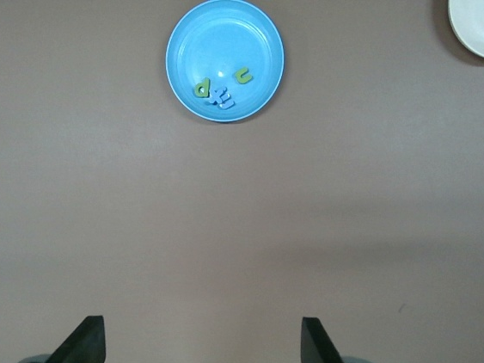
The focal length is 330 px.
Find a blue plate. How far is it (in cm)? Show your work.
Location: (212, 42)
Opposite edges: (165, 61), (284, 61)
Apparent size = 284 − 165 = 119 px
Real size ≈ 20.1 cm
Distance = focal length × real size / apparent size = 330 × 20.1 / 119 = 55.7 cm
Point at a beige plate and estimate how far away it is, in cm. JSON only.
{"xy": [474, 27], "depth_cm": 54.7}
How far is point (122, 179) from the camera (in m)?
0.618
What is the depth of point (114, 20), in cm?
58.1
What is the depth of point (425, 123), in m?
0.580
